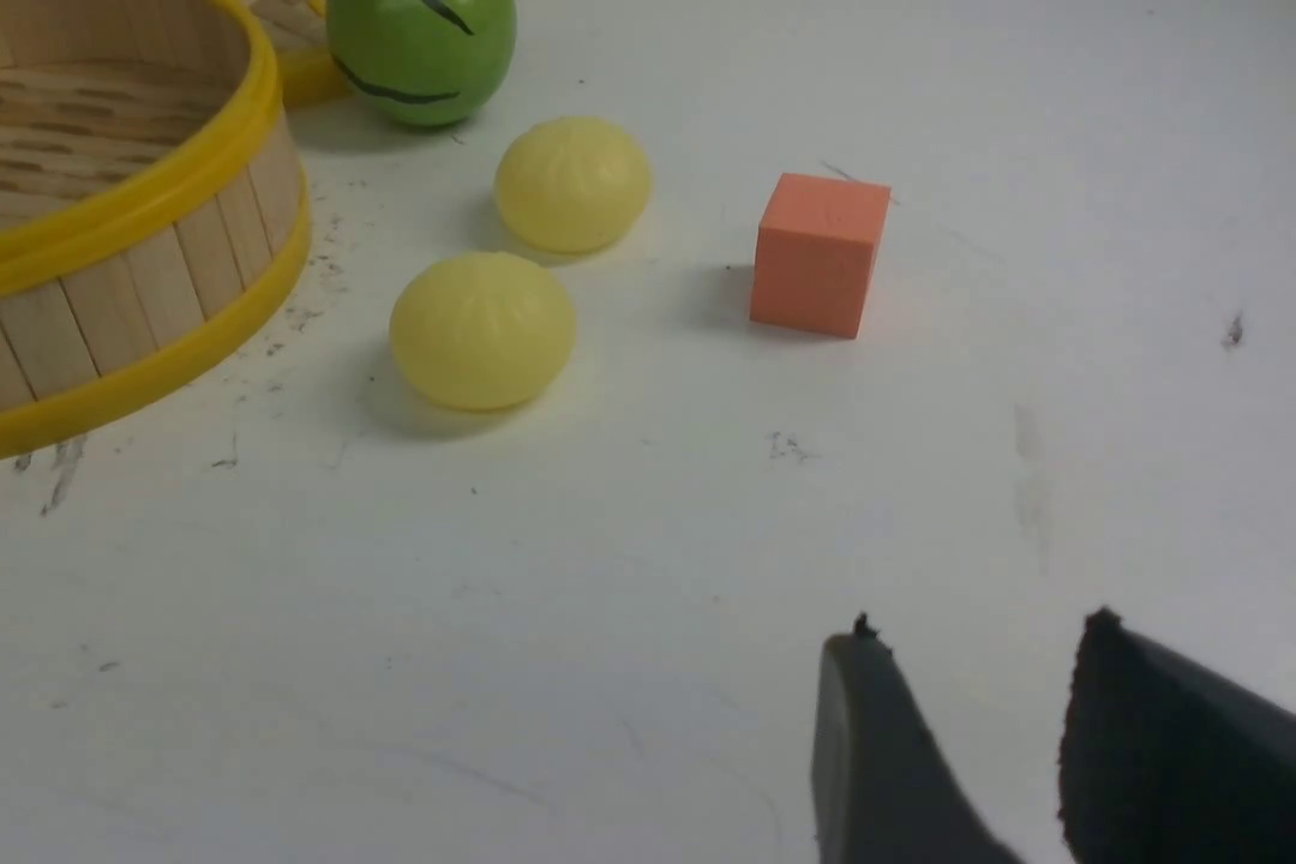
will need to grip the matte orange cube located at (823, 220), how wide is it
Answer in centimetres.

3.4 centimetres

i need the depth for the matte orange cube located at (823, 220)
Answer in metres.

0.326 metres

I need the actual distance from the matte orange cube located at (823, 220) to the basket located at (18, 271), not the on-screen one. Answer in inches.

8.9 inches

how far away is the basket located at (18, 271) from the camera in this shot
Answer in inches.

11.3 inches

